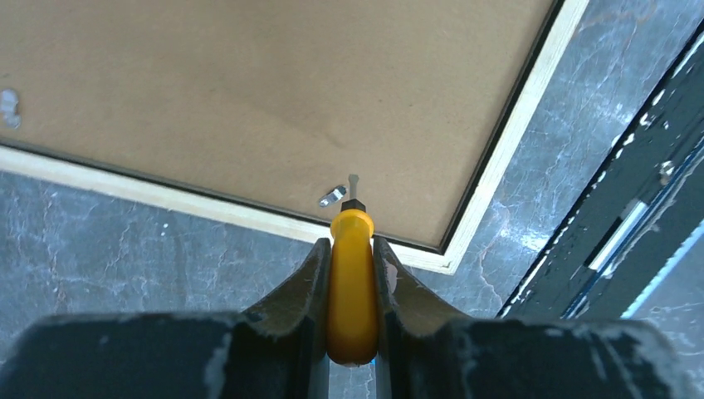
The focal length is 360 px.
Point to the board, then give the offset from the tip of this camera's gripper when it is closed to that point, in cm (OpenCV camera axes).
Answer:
(250, 92), offset (-6.4, -8.5, 7.1)

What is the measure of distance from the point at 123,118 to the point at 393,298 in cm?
21.4

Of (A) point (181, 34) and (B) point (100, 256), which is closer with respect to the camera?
(A) point (181, 34)

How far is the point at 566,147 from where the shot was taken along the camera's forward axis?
0.892 feet

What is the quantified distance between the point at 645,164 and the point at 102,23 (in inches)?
15.30

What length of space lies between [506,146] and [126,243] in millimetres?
280

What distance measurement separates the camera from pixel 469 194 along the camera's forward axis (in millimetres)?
261

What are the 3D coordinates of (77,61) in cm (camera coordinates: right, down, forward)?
(-16.0, -7.9, 20.3)

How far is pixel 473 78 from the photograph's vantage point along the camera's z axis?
233 millimetres

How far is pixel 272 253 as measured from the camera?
278 millimetres

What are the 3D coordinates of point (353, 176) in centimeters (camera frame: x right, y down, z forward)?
(-0.3, -1.6, 24.4)

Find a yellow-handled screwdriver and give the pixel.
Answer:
(352,291)

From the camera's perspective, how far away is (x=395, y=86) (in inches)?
9.01

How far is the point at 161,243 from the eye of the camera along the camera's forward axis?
26.5 centimetres

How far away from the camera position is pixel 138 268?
0.271 metres

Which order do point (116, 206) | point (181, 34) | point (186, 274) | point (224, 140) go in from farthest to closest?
point (186, 274), point (116, 206), point (224, 140), point (181, 34)

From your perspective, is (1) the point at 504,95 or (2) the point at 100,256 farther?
(2) the point at 100,256

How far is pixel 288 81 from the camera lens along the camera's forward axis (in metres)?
0.220

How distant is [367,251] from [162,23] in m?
0.180
